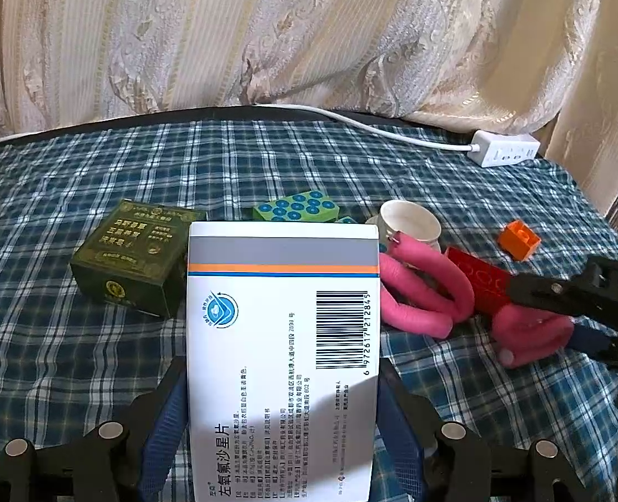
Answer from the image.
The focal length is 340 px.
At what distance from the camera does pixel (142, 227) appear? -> 0.188 m
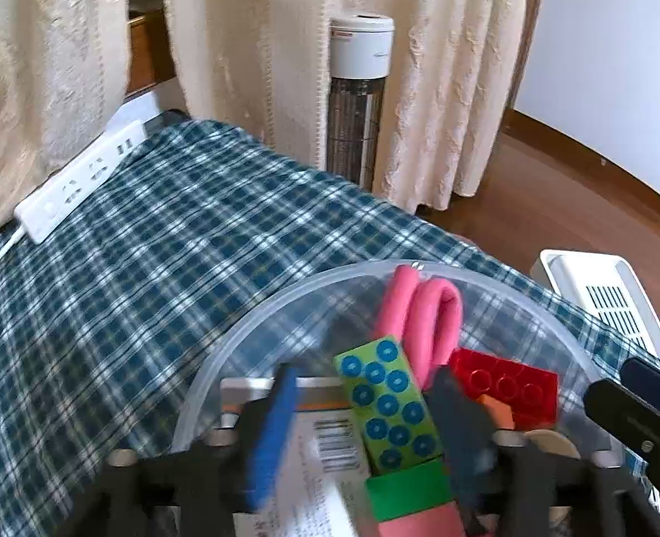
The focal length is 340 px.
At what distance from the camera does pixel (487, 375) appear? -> 0.162 m
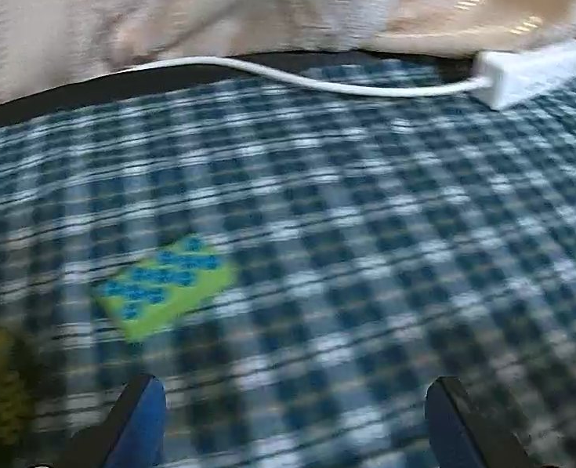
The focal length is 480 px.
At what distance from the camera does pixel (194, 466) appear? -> 0.171 m
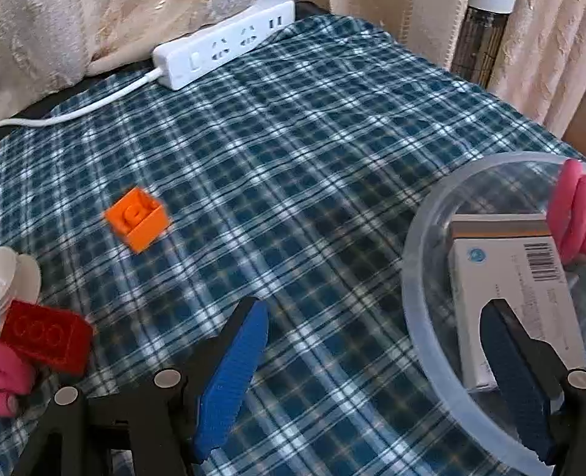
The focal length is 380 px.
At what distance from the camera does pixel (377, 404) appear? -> 0.172 m
